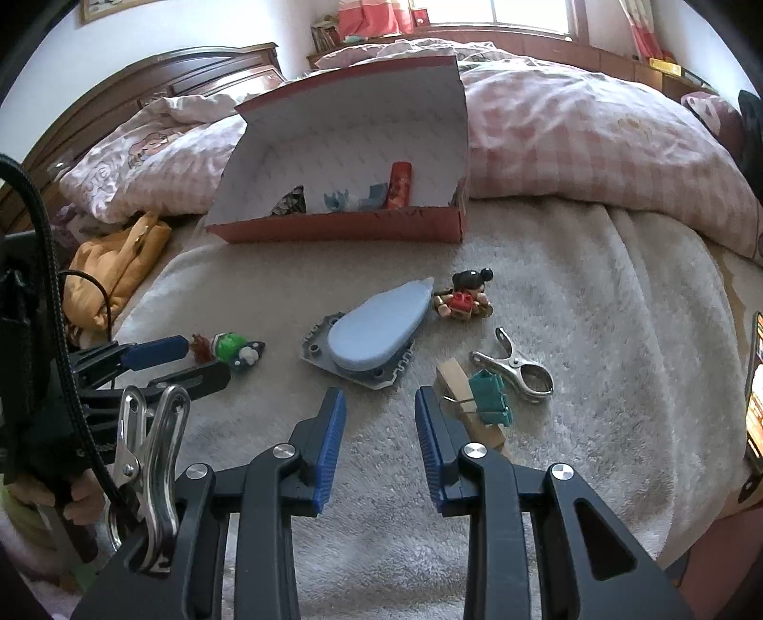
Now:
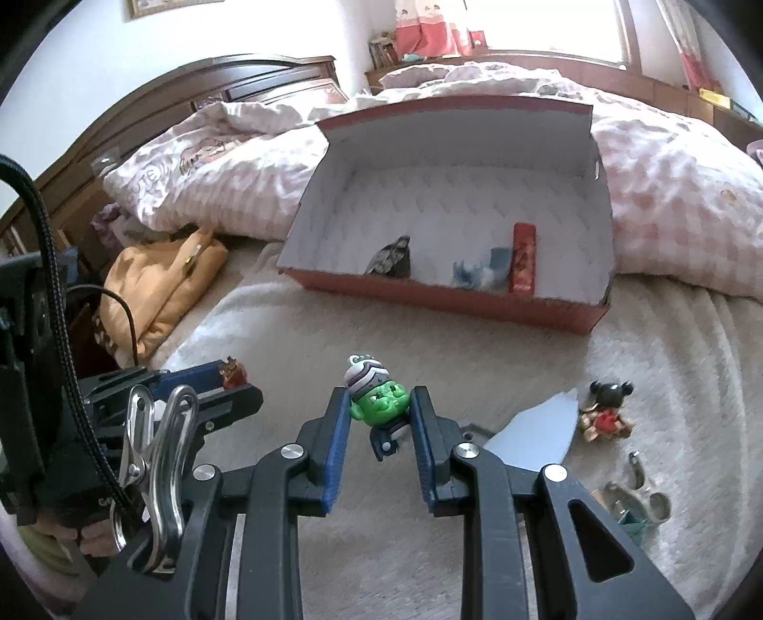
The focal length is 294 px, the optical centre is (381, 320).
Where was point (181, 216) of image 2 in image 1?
[130, 205]
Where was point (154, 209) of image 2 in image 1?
[106, 203]
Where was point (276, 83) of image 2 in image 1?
[218, 74]
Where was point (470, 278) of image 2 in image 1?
[338, 203]
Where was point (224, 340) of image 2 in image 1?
[167, 296]
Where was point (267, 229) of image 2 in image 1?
[202, 203]
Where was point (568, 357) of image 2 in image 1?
[436, 260]
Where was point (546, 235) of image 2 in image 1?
[422, 170]
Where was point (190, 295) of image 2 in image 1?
[140, 269]
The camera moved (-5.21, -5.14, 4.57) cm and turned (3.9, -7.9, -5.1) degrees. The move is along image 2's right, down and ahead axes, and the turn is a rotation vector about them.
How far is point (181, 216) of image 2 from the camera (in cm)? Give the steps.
In image 1: (130, 205)
Lens distortion: too large to triangulate
Depth ≈ 47.6 cm
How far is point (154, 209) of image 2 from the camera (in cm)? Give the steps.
In image 1: (106, 203)
Lens distortion: too large to triangulate
Depth ≈ 52.2 cm
